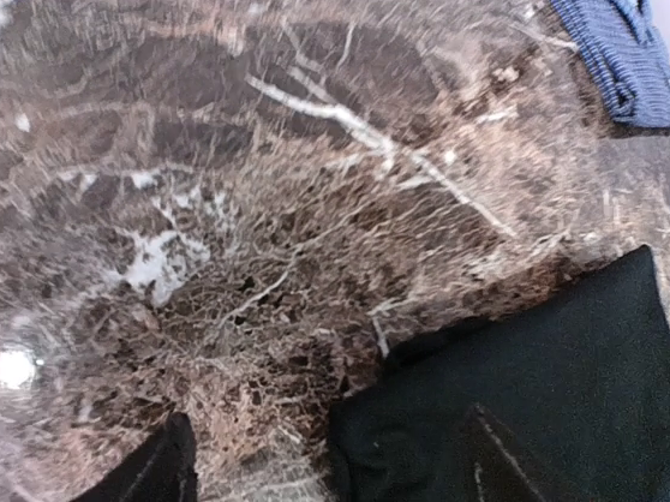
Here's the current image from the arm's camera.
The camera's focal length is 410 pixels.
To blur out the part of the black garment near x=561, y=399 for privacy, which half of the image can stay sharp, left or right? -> left
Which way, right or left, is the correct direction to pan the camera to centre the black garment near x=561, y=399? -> right
